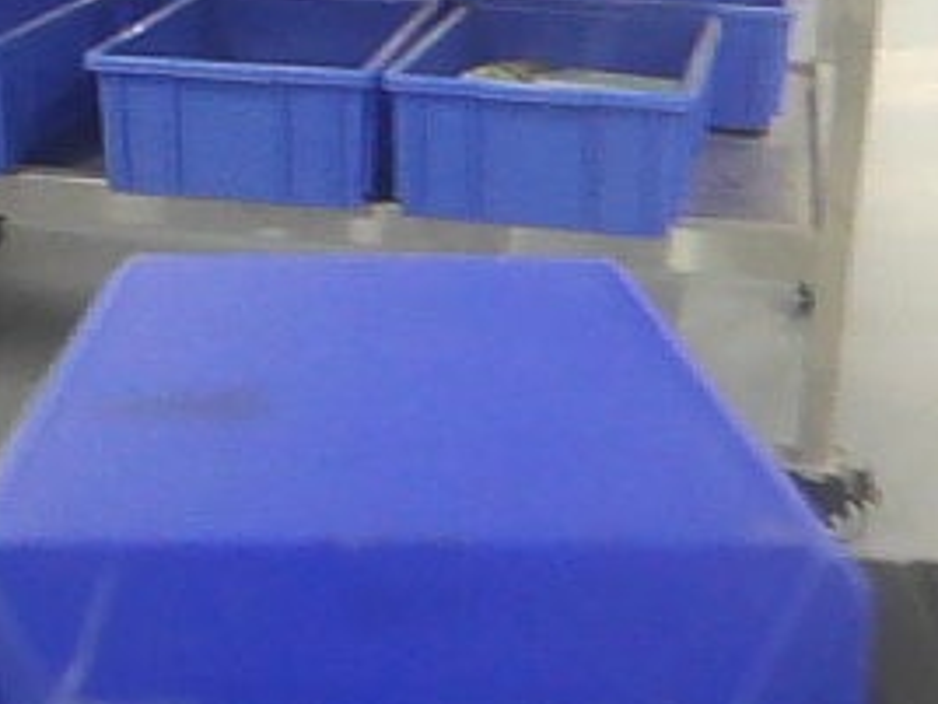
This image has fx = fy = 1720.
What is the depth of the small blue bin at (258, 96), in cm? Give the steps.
Actual size: about 32.0 cm
Endpoints: (101, 88), (381, 103)
Apparent size = sqrt((381 - 101)^2 + (103 - 88)^2) = 280 px
Depth = focal length * actual size / apparent size = 1720 * 32.0 / 280 = 196.6 cm
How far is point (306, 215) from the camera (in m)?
1.91
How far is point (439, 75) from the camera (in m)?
1.88
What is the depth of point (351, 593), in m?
0.08
